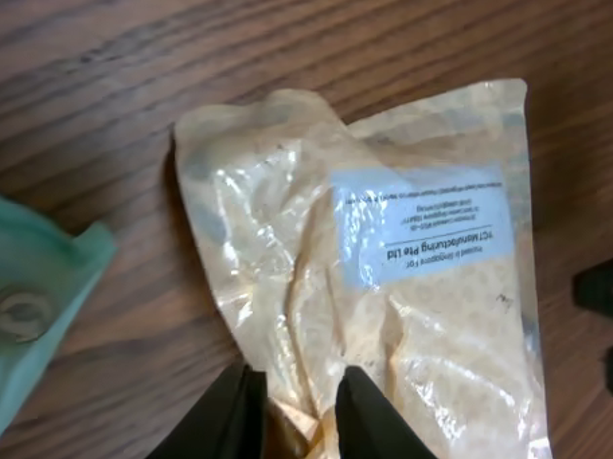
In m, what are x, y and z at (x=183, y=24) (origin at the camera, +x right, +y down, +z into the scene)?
(-0.038, -0.064, 0.135)

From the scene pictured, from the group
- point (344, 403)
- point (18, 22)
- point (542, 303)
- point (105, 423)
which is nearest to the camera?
point (344, 403)

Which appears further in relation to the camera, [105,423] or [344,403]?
[105,423]

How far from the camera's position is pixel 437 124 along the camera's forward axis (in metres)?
0.175

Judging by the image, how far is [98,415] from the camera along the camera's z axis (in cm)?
13.4

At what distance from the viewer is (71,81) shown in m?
0.122

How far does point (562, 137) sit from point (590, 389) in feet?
0.501

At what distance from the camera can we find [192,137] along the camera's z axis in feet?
0.438

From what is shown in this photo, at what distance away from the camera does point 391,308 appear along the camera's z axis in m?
0.136

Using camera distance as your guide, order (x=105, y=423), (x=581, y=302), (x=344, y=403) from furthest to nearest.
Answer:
(x=581, y=302) → (x=105, y=423) → (x=344, y=403)

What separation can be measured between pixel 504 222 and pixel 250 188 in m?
0.092

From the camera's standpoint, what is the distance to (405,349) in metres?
0.141

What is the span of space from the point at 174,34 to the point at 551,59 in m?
0.183

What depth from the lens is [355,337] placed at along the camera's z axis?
5.24 inches

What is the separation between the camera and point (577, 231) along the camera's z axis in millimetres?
240

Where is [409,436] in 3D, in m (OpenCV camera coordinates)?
(0.015, 0.030, 0.063)

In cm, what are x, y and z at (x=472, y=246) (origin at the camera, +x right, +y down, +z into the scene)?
(5.6, 0.6, 14.7)

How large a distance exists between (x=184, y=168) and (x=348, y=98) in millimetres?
71

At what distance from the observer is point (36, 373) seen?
10.9 cm

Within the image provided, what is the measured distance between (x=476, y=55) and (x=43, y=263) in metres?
0.185

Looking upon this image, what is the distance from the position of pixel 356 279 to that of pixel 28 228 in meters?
0.088

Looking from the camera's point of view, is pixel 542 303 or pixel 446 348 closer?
pixel 446 348

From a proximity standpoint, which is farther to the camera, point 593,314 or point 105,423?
point 593,314
